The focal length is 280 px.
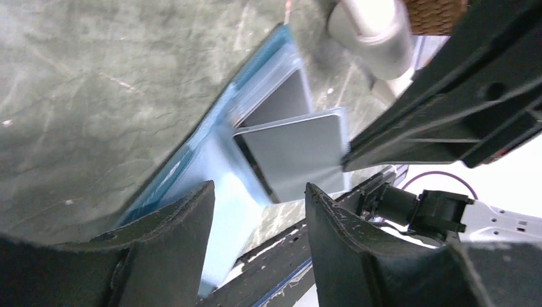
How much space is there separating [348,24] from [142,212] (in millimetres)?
183

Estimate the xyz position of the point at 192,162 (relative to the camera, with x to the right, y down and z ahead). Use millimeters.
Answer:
(-42, 4, 150)

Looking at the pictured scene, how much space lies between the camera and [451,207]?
0.430 m

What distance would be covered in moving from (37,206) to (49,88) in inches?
1.71

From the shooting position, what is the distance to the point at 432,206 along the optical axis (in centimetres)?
44.4

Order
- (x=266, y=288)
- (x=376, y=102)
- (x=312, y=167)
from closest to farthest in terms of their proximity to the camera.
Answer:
(x=312, y=167) → (x=266, y=288) → (x=376, y=102)

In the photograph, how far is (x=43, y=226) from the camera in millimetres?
103

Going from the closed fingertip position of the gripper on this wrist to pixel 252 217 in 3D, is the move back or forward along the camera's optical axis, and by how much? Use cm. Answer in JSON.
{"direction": "forward", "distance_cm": 6.3}

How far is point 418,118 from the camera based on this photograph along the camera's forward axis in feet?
0.471

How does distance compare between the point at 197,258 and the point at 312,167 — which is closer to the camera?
the point at 197,258

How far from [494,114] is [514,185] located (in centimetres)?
64.6

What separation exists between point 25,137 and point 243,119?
10.5cm

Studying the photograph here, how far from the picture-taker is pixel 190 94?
0.451 feet

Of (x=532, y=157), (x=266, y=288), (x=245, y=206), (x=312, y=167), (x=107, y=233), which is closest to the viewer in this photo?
(x=107, y=233)

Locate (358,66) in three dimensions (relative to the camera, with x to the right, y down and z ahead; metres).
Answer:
(0.093, -0.093, 0.290)

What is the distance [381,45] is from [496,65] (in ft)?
0.219

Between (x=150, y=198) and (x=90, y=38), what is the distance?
0.074 m

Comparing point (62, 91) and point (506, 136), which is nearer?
point (62, 91)

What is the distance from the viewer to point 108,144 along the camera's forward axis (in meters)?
0.114

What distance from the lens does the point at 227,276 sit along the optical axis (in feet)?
0.690

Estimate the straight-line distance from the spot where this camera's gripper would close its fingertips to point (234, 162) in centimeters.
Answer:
3.4

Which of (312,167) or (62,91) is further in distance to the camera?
(312,167)

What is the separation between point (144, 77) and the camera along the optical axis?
117mm

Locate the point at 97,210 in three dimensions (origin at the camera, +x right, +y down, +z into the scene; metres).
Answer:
(-0.075, 0.024, 0.118)

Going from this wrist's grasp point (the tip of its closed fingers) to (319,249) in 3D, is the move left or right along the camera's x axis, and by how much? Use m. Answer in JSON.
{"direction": "right", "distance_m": 0.025}

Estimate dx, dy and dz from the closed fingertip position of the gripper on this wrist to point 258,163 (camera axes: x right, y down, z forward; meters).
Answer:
(-0.001, -0.012, 0.023)

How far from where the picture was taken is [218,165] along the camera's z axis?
0.167m
